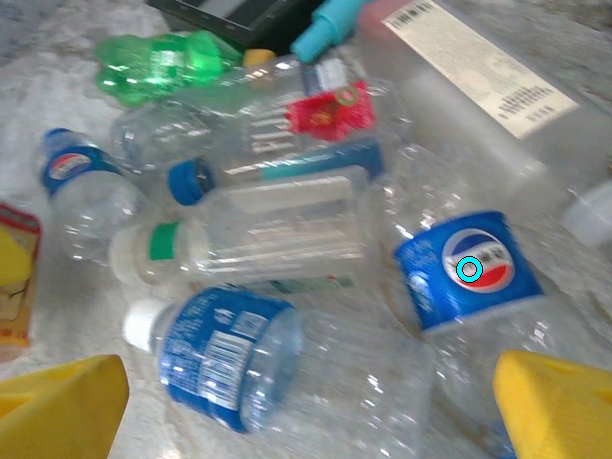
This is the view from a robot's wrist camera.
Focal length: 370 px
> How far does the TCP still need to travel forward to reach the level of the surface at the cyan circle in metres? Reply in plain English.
0.062 metres or so.
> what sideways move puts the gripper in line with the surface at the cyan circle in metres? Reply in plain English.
Just about 0.066 metres to the right.
